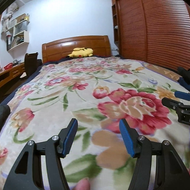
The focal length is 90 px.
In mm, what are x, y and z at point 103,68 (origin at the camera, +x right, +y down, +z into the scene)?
(76, -246, 821)

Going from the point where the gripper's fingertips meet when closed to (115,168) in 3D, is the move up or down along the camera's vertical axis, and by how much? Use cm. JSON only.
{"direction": "down", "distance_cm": 9.4}

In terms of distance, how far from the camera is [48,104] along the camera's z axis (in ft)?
1.136

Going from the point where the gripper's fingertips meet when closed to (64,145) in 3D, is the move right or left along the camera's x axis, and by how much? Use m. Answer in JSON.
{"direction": "left", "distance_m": 0.033}

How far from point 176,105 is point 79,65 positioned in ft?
4.030

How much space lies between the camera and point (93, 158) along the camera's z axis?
0.475ft

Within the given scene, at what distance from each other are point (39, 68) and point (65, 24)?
1102mm

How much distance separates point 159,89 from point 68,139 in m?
0.479

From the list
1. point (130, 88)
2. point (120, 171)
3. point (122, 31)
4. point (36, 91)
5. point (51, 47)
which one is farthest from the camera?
point (51, 47)

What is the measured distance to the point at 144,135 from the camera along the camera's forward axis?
0.567 ft

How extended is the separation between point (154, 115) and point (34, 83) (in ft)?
2.921

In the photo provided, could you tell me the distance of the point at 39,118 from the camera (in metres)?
0.271

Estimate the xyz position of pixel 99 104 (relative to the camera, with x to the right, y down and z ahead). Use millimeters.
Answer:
(16, 35, 322)

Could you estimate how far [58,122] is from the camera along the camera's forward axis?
0.250 metres

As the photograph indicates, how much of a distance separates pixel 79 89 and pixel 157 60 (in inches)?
37.04

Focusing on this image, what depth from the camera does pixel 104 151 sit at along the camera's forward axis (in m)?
0.158

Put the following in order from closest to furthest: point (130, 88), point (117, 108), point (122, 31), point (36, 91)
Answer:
1. point (117, 108)
2. point (130, 88)
3. point (36, 91)
4. point (122, 31)

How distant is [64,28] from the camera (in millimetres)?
1437

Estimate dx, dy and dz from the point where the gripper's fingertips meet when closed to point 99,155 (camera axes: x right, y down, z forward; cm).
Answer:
(0.3, 8.3, 2.3)

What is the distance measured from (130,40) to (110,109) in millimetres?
1385

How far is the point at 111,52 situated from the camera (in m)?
1.859

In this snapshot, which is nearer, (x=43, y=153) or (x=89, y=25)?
(x=43, y=153)

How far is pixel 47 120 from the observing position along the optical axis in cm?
26.1

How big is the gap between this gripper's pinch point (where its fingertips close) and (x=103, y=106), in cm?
18.6

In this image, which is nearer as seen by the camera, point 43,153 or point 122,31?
point 43,153

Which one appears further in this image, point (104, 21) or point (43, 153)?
point (104, 21)

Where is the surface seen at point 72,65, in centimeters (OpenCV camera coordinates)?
(-33.9, -44.3, 125.8)
